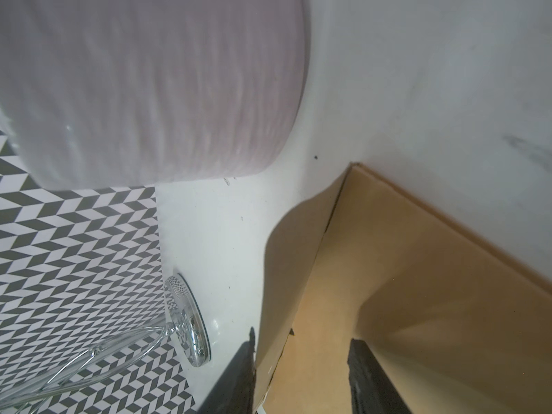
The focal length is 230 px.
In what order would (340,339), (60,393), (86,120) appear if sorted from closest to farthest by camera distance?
(86,120), (340,339), (60,393)

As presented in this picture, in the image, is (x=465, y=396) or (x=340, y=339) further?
(x=340, y=339)

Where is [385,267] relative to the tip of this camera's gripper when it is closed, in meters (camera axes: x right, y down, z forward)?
(0.029, -0.034, -0.016)

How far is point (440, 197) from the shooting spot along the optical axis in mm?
60

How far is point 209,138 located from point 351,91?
0.159 feet

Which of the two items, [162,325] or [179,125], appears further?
[162,325]

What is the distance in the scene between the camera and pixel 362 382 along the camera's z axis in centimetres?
7.4

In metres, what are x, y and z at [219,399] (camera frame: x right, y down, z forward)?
(-0.015, 0.049, 0.063)

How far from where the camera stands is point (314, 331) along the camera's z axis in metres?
0.117

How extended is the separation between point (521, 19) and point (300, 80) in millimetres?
56

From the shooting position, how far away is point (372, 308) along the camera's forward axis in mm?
85

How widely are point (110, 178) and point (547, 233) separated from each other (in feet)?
0.383

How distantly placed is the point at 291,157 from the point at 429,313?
0.233ft

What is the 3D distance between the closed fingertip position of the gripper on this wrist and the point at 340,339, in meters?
0.023

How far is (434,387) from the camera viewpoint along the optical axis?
72mm

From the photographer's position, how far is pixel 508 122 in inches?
1.88

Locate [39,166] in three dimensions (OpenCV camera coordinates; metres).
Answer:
(-0.065, -0.010, 0.066)

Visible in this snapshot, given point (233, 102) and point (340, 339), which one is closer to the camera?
point (233, 102)

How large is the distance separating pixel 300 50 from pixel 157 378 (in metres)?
0.916

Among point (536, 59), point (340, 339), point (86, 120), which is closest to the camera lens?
point (536, 59)

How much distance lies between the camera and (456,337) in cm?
6.3

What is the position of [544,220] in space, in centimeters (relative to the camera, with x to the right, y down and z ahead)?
(5.6, 0.3, 4.6)

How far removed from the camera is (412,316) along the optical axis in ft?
0.239

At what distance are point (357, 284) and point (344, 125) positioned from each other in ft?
0.180

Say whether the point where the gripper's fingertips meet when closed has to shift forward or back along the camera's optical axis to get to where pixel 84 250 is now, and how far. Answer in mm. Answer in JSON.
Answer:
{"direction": "forward", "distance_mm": 345}

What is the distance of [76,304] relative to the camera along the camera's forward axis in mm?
519

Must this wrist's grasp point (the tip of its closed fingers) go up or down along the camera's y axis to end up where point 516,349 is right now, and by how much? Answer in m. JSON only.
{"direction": "up", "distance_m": 0.021}
